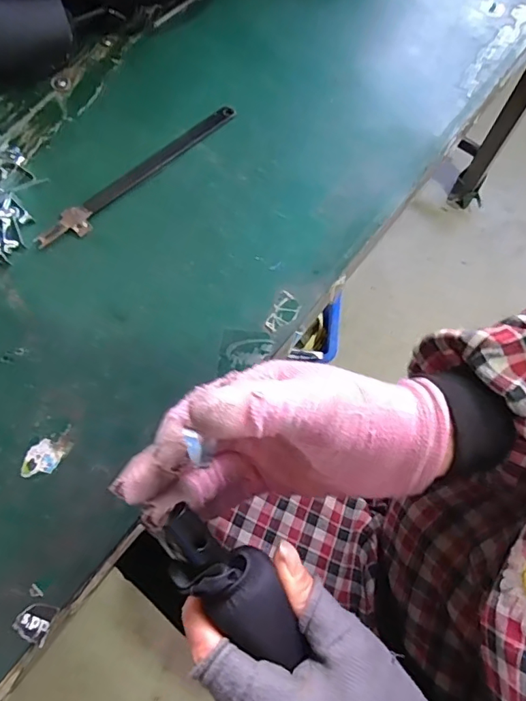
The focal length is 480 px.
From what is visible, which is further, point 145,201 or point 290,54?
point 290,54

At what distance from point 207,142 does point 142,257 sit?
0.346 ft

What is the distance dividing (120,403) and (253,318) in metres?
0.10

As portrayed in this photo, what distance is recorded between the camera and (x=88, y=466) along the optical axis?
30.6cm

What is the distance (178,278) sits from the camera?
13.38 inches

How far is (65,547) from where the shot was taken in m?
0.29

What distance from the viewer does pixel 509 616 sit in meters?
0.23

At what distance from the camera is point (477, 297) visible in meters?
1.07

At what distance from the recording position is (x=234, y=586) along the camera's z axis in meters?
0.22

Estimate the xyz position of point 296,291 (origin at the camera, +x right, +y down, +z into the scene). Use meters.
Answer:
(0.023, -0.040, 0.334)

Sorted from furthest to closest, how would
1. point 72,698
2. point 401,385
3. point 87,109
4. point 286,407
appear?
point 72,698 > point 87,109 > point 401,385 > point 286,407

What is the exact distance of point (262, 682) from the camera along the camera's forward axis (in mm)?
206

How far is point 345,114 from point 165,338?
0.22m

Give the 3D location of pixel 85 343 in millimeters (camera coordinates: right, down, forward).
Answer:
(-120, -5, 329)

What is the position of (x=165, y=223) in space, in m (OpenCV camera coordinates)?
(-0.071, -0.092, 0.353)

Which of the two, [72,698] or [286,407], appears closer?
[286,407]

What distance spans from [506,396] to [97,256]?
27.7cm

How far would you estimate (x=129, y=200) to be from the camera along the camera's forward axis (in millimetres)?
359

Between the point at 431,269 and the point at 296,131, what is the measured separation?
810 mm

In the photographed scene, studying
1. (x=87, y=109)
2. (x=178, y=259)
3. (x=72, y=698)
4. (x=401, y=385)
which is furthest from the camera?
(x=72, y=698)

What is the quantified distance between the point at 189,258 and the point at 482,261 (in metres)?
0.95

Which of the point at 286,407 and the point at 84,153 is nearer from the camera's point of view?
the point at 286,407

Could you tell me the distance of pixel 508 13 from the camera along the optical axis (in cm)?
39.9
